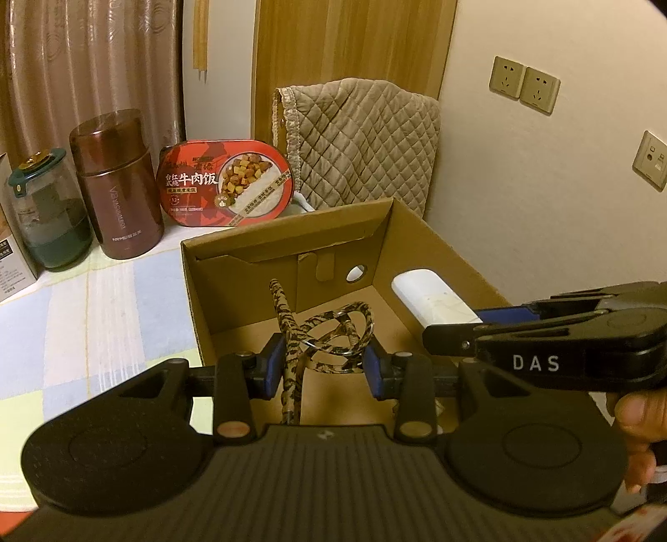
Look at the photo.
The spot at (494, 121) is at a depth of sixty centimetres.
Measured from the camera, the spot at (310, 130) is fifty-one centimetres away.
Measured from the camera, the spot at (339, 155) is fifty-six centimetres away.
